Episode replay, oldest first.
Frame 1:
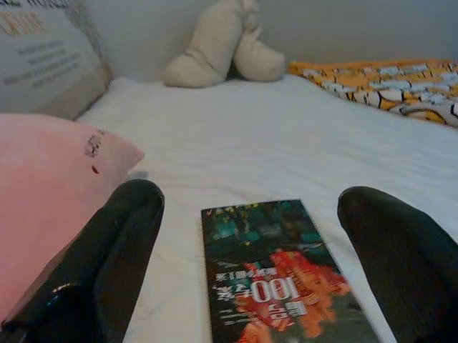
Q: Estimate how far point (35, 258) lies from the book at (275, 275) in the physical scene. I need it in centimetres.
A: about 21 cm
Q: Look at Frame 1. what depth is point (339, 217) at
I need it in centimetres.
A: about 11 cm
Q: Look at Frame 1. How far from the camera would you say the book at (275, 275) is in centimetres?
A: about 30 cm
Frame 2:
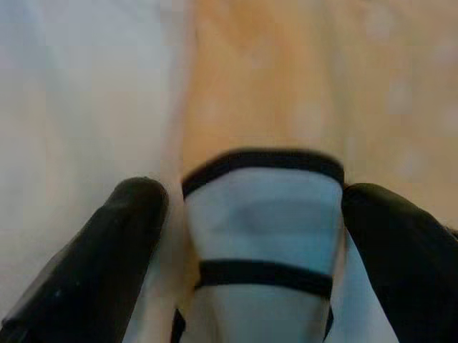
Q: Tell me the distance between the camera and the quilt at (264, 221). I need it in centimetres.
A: about 8 cm
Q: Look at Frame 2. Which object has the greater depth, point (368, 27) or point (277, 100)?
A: point (368, 27)
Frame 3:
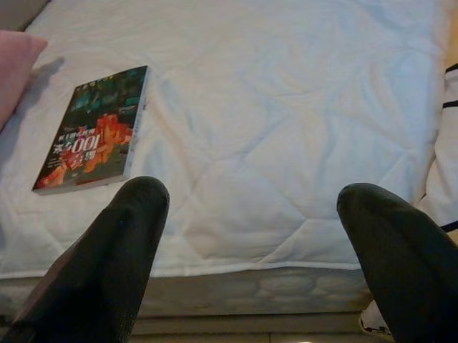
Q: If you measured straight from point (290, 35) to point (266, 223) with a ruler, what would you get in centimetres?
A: about 27 cm
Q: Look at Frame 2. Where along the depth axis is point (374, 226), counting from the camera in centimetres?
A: about 8 cm
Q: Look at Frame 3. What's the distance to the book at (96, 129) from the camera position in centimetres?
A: about 41 cm
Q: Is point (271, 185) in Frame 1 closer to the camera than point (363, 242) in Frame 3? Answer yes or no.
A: no
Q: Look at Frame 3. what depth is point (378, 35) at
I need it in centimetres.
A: about 35 cm
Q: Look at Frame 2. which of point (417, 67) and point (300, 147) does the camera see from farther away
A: point (417, 67)
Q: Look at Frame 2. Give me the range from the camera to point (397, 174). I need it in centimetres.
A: about 11 cm
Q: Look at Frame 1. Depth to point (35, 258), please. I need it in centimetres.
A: about 19 cm
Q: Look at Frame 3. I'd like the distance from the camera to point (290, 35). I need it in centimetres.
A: about 40 cm
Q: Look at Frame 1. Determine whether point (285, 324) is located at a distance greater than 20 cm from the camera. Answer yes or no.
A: yes
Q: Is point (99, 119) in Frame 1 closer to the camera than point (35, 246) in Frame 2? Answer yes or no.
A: no
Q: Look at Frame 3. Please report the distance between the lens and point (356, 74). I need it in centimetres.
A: about 33 cm
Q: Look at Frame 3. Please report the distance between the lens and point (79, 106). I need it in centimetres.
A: about 45 cm
